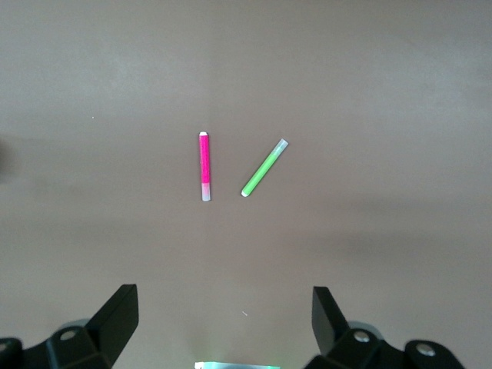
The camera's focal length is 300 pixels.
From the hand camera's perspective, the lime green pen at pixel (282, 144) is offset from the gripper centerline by 9.1 cm up.
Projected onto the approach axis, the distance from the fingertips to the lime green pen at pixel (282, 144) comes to 41.0 cm.
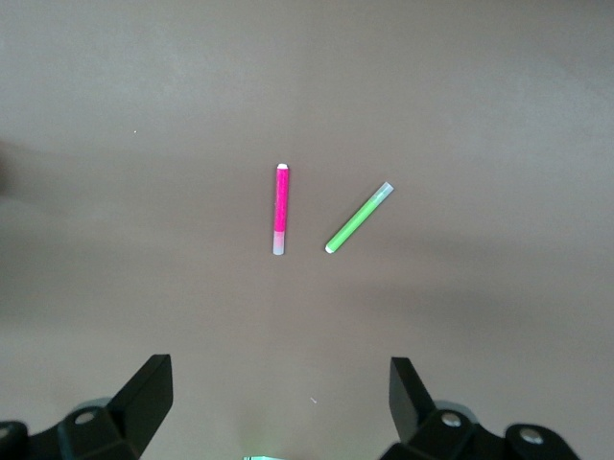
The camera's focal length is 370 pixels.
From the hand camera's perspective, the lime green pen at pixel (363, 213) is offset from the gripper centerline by 4.3 cm up.
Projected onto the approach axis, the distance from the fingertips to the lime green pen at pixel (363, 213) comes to 37.5 cm.
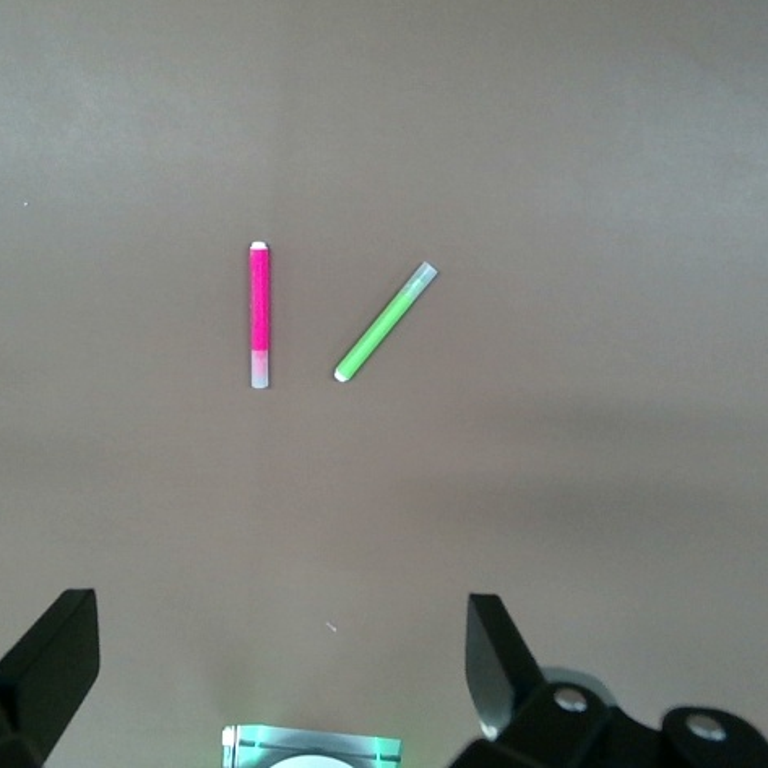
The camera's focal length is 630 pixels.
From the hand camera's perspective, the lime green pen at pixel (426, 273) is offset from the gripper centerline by 10.8 cm up.
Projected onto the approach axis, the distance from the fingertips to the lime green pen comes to 41.2 cm.
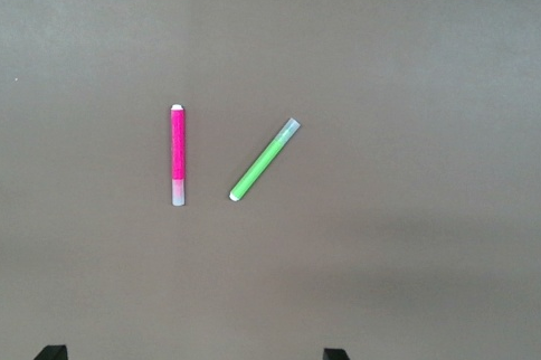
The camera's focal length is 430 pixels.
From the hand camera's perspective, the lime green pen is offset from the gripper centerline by 9.8 cm up.
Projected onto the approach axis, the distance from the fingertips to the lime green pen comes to 41.0 cm.
